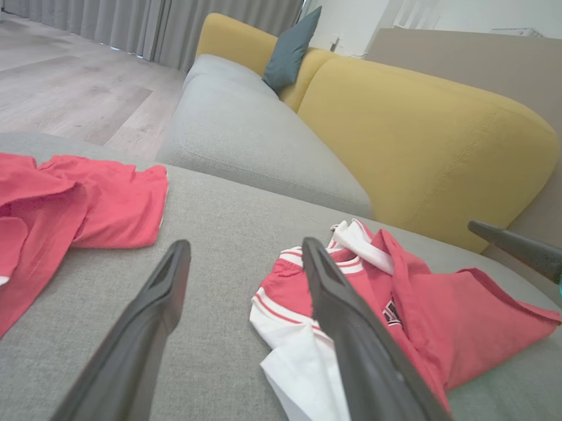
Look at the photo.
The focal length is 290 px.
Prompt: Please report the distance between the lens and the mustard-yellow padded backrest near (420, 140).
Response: It's roughly 76.7cm from the lens.

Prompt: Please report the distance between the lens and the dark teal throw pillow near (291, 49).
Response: It's roughly 175.8cm from the lens.

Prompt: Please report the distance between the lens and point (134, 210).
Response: It's roughly 25.3cm from the lens.

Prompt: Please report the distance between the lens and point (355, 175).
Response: It's roughly 96.7cm from the lens.

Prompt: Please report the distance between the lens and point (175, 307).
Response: It's roughly 8.0cm from the lens.

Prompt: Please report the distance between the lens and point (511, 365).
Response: It's roughly 33.3cm from the lens.

